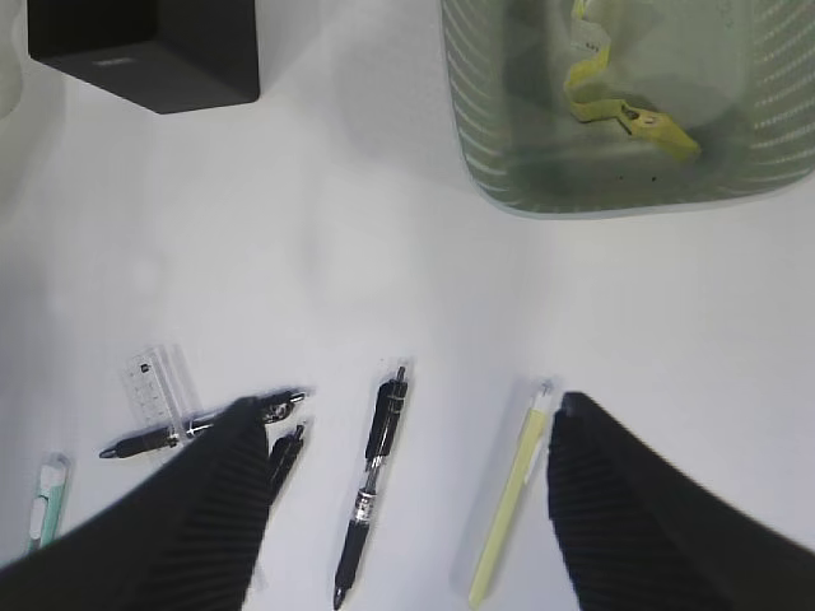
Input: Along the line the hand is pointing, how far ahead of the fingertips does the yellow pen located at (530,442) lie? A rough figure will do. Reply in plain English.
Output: The forward distance from the fingertips along the tool axis to the yellow pen located at (530,442) is 7in.
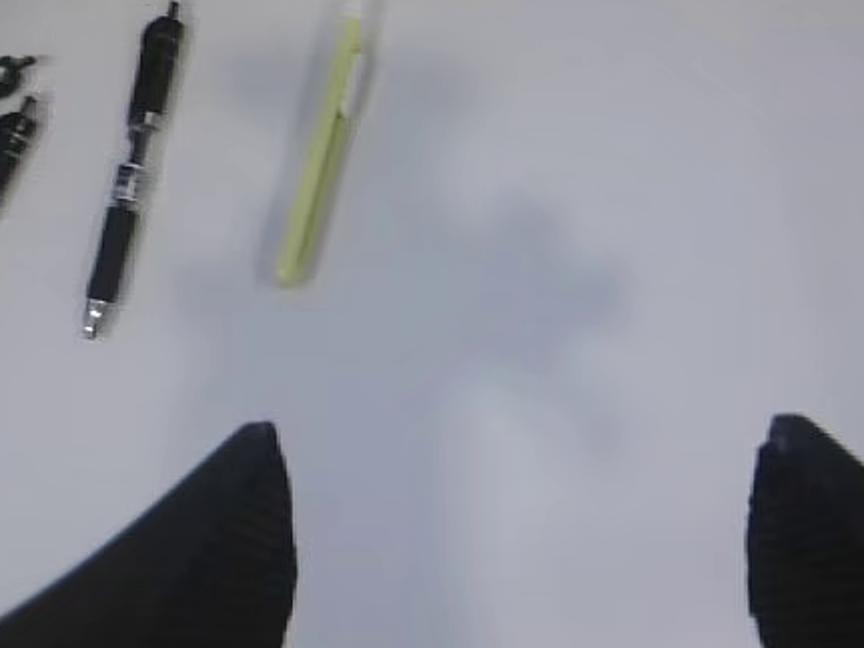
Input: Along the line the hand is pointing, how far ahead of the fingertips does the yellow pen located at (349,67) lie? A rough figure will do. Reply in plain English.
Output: The forward distance from the fingertips along the tool axis to the yellow pen located at (349,67) is 12in.
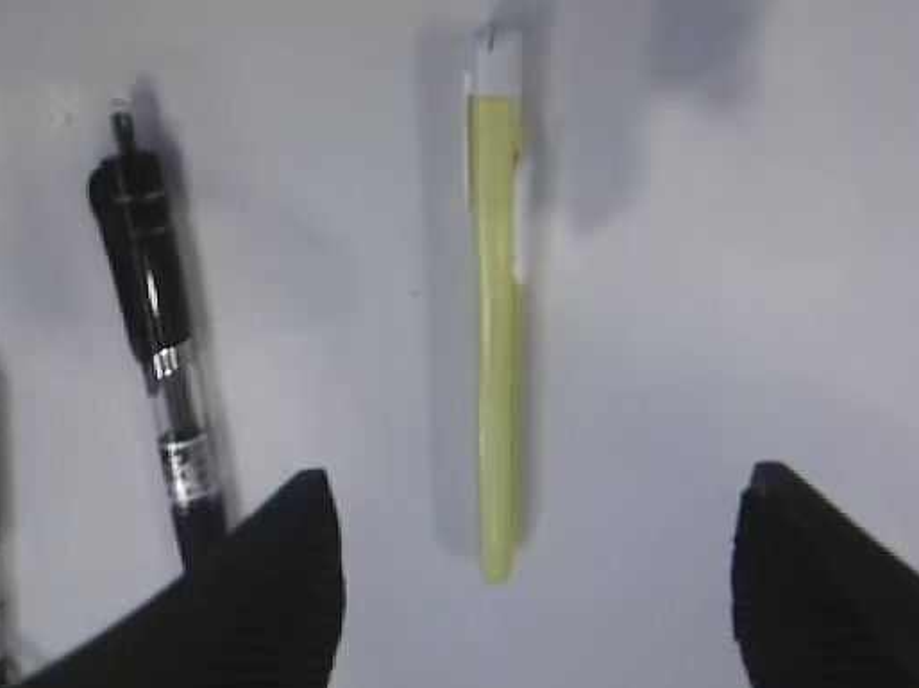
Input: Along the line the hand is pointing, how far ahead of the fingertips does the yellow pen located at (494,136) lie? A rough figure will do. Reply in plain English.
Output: The forward distance from the fingertips along the tool axis to the yellow pen located at (494,136) is 3in.
